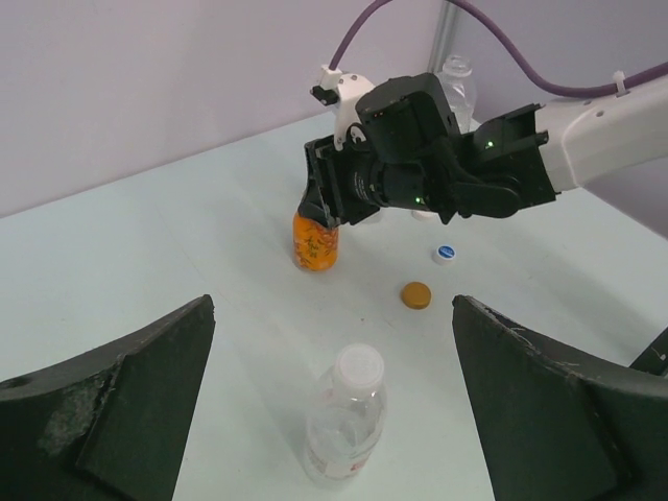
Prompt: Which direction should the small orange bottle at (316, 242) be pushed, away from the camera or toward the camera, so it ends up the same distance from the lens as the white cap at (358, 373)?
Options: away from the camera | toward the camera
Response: toward the camera

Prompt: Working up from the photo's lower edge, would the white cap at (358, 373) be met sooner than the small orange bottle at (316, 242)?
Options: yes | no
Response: yes

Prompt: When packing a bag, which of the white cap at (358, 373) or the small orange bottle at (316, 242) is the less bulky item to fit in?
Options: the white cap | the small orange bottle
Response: the white cap

